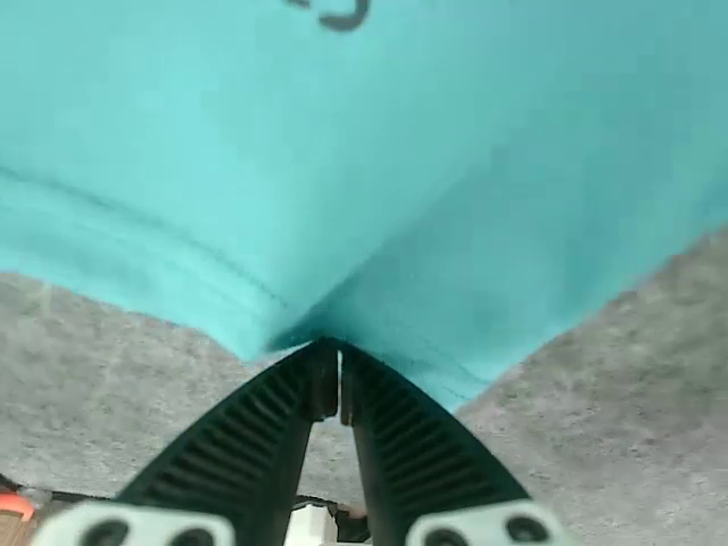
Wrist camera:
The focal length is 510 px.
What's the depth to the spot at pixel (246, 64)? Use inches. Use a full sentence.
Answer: The estimated depth of the spot at pixel (246, 64) from the camera is 3.9 inches.
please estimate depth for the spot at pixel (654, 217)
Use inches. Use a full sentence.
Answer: Looking through the camera, the spot at pixel (654, 217) is about 4.7 inches away.
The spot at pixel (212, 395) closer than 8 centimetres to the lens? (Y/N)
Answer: N.
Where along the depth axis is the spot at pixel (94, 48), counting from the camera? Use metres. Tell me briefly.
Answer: The spot at pixel (94, 48) sits 0.096 metres from the camera.
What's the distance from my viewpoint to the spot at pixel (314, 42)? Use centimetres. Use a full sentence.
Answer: Relative to the camera, the spot at pixel (314, 42) sits at a depth of 9.6 centimetres.
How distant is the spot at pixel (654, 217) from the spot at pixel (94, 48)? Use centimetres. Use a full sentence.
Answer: The real-world distance between the spot at pixel (94, 48) and the spot at pixel (654, 217) is approximately 12.3 centimetres.
